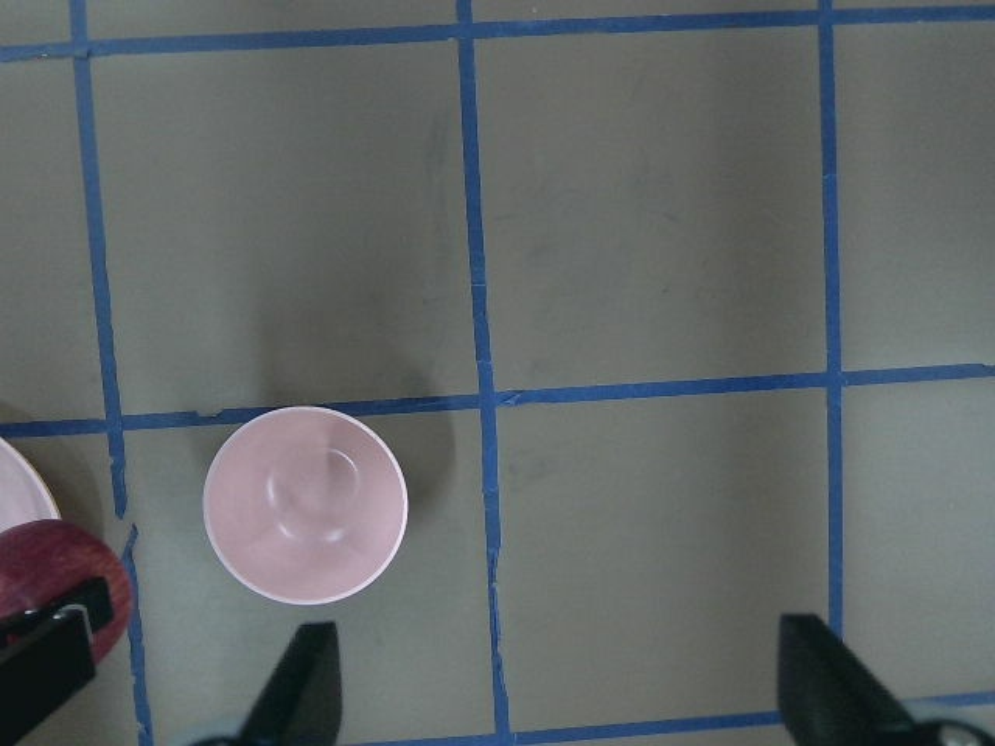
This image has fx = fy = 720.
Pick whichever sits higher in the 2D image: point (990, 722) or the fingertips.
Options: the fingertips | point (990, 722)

the fingertips

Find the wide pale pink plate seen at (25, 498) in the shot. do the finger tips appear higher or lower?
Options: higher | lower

lower

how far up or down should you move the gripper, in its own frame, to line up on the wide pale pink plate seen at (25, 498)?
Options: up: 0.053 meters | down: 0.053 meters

down: 0.053 meters

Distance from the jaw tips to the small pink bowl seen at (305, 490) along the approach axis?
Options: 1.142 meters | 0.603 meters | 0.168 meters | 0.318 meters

0.318 meters

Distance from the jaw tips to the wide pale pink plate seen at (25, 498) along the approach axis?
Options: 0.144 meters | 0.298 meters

0.298 meters

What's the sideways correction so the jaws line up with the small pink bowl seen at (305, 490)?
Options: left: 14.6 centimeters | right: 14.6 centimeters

left: 14.6 centimeters

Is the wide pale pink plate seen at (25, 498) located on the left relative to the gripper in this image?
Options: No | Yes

Yes

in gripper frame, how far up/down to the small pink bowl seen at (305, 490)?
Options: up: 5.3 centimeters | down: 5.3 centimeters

down: 5.3 centimeters

